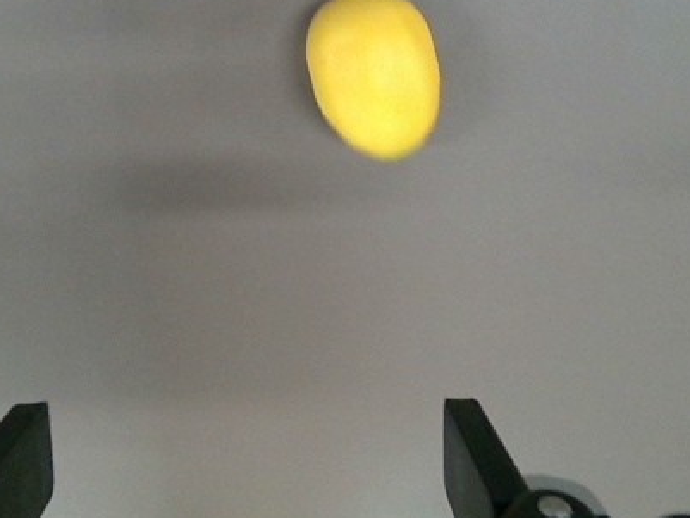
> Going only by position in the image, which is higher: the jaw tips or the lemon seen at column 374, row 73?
the lemon seen at column 374, row 73
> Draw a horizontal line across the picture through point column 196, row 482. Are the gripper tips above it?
yes
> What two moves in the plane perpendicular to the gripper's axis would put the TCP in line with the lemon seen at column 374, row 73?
53 mm to the right / 88 mm up
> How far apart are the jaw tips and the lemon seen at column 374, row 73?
approximately 203 mm
